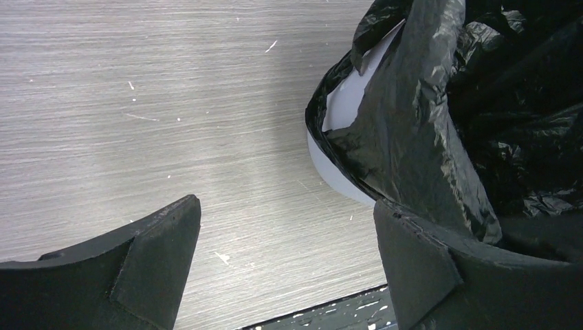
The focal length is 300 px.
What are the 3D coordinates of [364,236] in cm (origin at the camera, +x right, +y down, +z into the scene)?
(11.1, 10.6, 45.3)

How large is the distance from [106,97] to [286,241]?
11.48 inches

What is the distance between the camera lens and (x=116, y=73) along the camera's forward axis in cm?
35.5

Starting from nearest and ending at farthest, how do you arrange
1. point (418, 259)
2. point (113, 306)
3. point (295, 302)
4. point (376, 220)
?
point (113, 306) → point (418, 259) → point (376, 220) → point (295, 302)

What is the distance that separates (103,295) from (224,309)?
14.21 inches

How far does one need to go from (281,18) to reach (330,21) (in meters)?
0.074

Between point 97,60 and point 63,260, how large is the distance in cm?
36.4

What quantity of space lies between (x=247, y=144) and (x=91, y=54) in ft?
0.692

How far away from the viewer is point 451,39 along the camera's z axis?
150mm

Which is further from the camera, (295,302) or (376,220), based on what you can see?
(295,302)

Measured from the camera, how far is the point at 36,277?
0.175ft

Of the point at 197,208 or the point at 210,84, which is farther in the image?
the point at 210,84

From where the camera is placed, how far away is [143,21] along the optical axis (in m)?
0.362

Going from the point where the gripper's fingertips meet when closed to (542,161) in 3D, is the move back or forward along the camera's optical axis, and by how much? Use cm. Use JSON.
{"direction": "forward", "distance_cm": 10.3}

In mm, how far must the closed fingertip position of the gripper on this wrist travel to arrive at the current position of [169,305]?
67

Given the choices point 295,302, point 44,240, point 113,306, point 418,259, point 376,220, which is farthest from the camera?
point 295,302

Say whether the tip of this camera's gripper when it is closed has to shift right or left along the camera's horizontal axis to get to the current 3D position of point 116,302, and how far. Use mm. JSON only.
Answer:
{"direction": "left", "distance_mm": 44}

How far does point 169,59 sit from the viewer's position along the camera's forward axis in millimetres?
372

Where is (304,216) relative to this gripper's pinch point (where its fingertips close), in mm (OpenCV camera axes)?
(22, 54, 276)

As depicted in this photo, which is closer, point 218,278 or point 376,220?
point 376,220

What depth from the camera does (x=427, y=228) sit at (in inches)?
3.91

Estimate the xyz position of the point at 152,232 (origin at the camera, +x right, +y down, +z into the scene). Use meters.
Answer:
(-0.046, 0.022, 0.098)

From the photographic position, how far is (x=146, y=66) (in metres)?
0.364

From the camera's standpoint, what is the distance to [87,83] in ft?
1.136

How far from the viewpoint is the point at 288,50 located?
0.416m

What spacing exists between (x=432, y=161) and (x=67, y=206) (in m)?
0.386

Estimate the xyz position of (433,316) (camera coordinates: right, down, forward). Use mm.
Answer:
(42, 44, 87)
